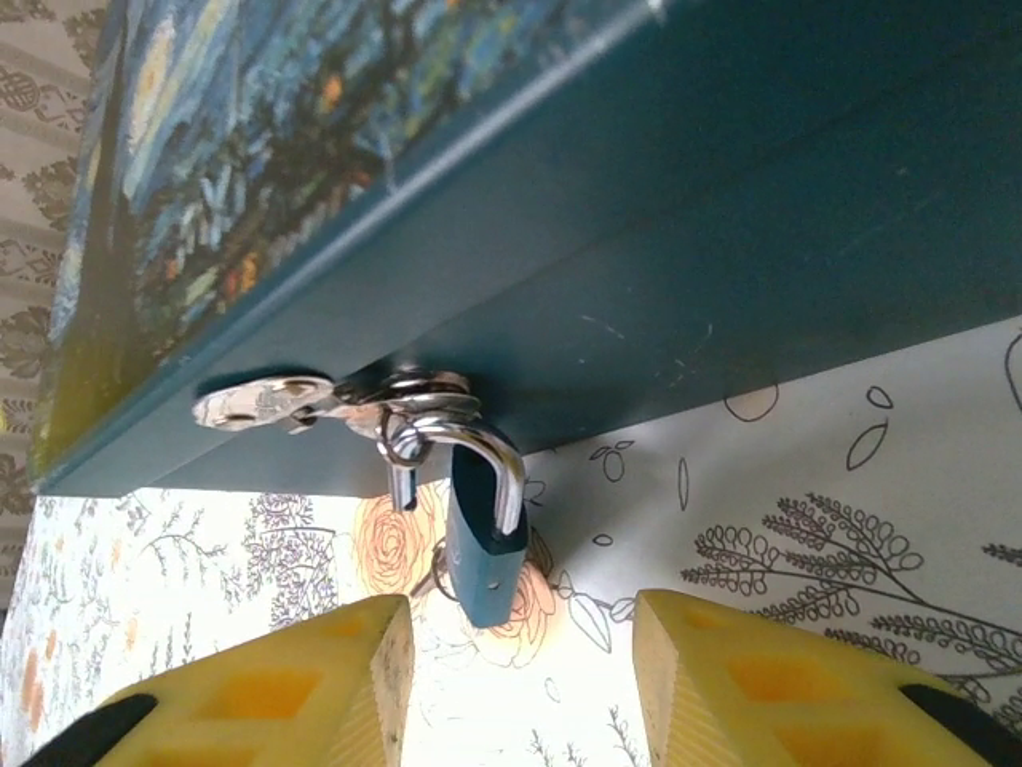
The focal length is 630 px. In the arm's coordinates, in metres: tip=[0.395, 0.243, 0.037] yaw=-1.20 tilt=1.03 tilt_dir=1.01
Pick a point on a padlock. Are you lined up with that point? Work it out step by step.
Padlock: at (479, 544)
Going straight down, the gripper lands at: (615, 614)
Gap right in the picture ≈ -0.007 m
Gap up in the picture ≈ 0.011 m
Picture right, in the arm's axes = (cos(yaw), sin(yaw)) = (cos(-1.20), sin(-1.20)) = (0.362, -0.932)
Picture up, in the arm's axes = (-sin(yaw), cos(yaw)) = (0.932, 0.362)
Move = gap right * picture right + gap up * picture up = -0.007 * (0.362, -0.932) + 0.011 * (0.932, 0.362) = (0.008, 0.011) m
New position = tip + move = (0.395, 0.243) + (0.008, 0.011) = (0.403, 0.254) m
Length of the move = sqrt(0.008^2 + 0.011^2) = 0.014 m
Lined up (within 0.02 m)? 0.014 < 0.02, so yes
